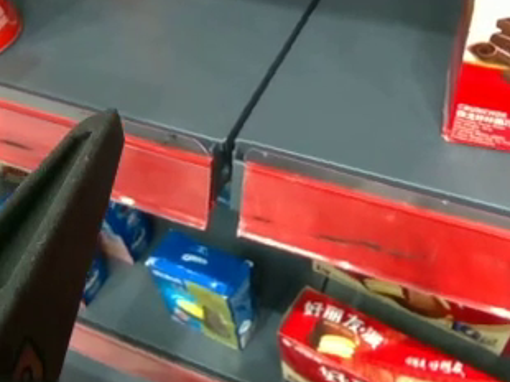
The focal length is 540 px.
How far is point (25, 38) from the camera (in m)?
0.35
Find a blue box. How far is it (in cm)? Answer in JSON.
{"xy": [203, 277], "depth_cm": 54.3}
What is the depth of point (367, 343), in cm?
52.4
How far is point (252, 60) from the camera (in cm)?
32.5
